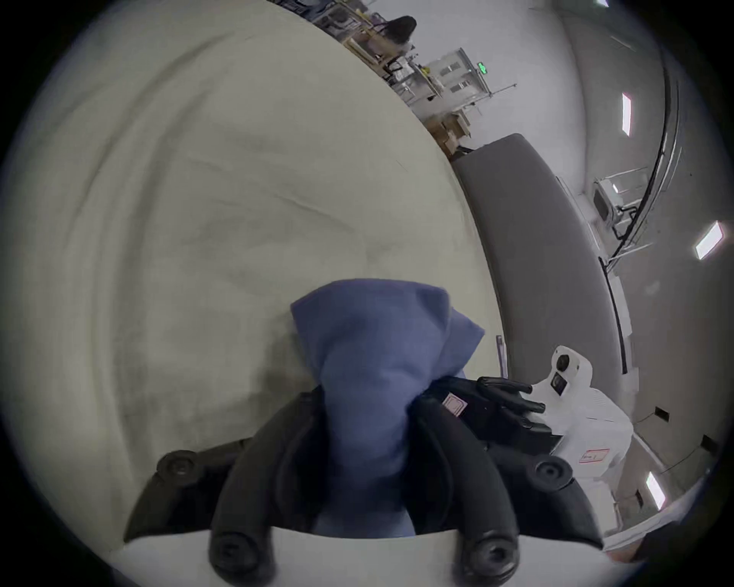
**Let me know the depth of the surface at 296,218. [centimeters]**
14.9 cm

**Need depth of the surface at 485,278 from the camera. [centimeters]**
70.0 cm

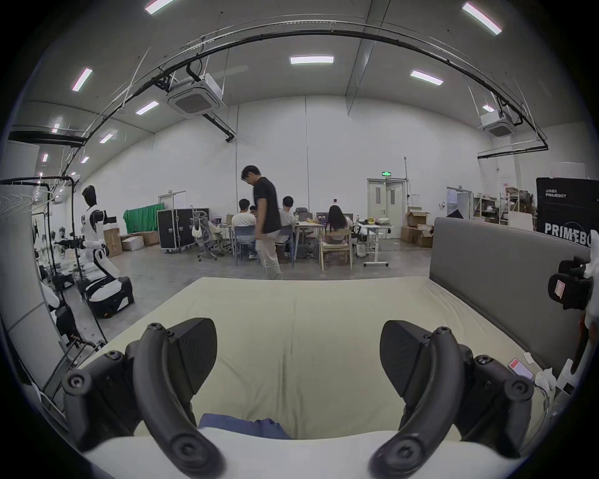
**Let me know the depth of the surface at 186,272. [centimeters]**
297.0 cm

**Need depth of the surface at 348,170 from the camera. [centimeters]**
566.5 cm

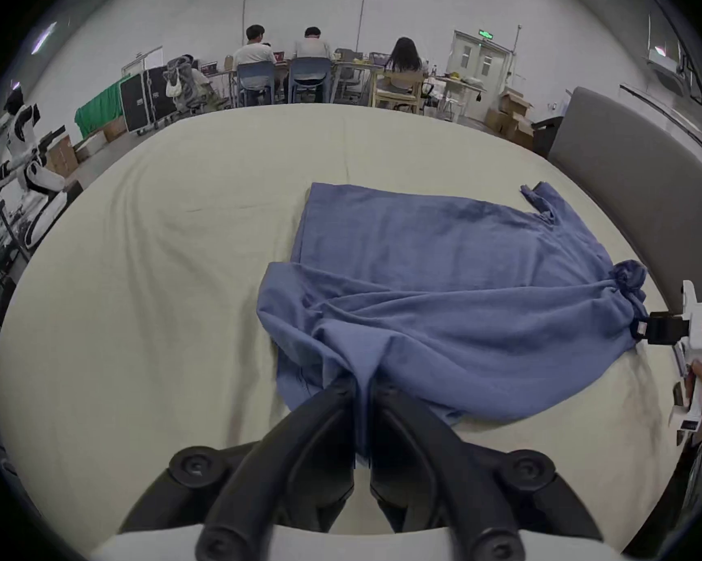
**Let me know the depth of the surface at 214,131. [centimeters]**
55.8 cm

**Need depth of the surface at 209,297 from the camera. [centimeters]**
20.1 cm

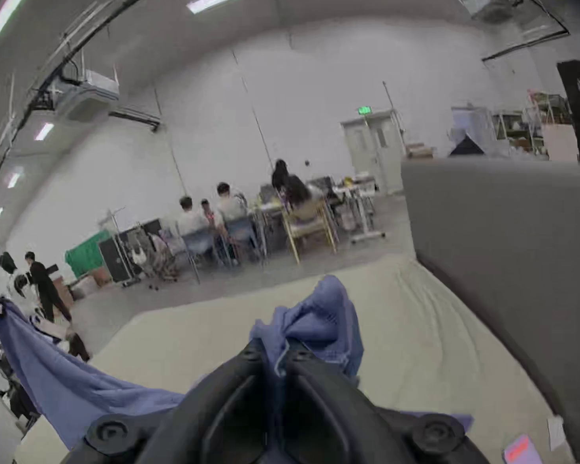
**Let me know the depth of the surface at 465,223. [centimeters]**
61.9 cm

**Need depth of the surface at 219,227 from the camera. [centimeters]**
307.9 cm

